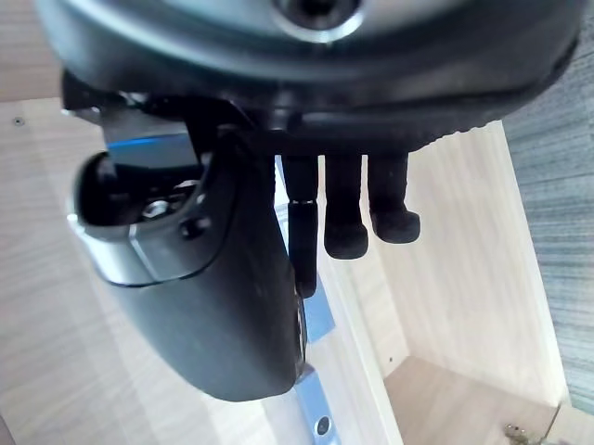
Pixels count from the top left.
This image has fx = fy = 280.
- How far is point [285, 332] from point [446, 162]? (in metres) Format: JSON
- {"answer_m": 0.627}
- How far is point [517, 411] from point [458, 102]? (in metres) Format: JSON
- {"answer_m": 0.768}
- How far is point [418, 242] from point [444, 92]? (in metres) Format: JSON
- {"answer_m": 0.694}
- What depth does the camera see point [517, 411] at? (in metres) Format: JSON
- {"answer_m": 0.569}
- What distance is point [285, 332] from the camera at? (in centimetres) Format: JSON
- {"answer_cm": 7.5}
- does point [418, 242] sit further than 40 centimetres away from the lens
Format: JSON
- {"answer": true}
